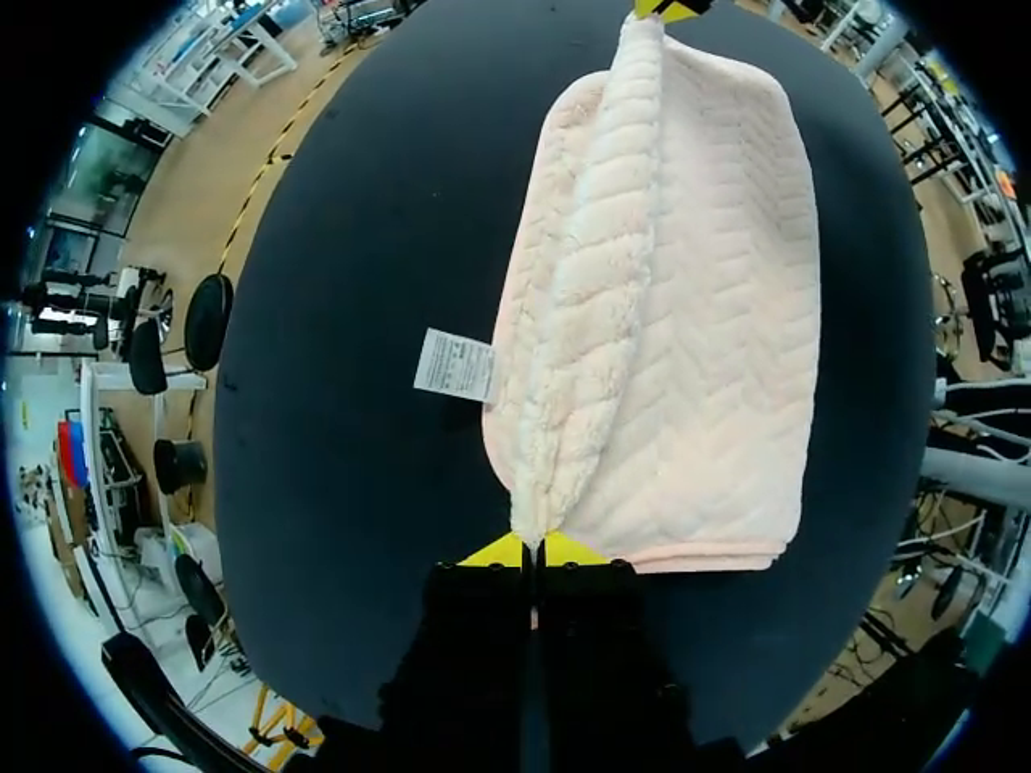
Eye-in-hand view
(1) what depth is the small white label near (455, 364) at
No need to be exact.
Solution: Depth: 17 cm.
(2) How wide should I open the fingers to get around the small white label near (455, 364)? No need to be exact.
Solution: The small white label near (455, 364): about 4 cm.
